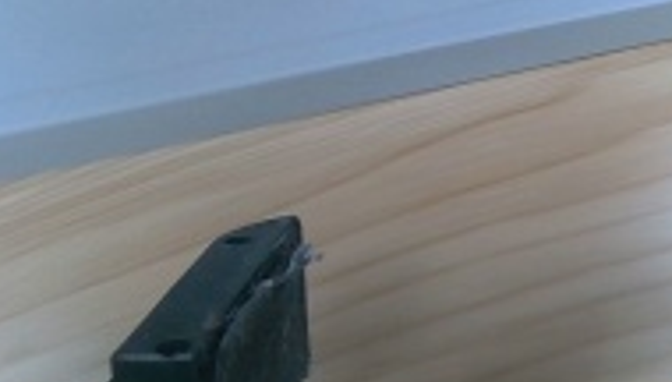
From the lens, the spot at pixel 334,362 is about 13.6cm away.
By my estimate, the spot at pixel 649,58 is 16.8cm from the camera.
The nearer to the camera, of the spot at pixel 249,305 and the spot at pixel 419,217, is the spot at pixel 249,305.
Measured point to point, the spot at pixel 659,196 and the spot at pixel 649,58 are 3.8cm apart.
Between the spot at pixel 649,281 and the spot at pixel 97,100, the one closer to the camera is the spot at pixel 649,281.
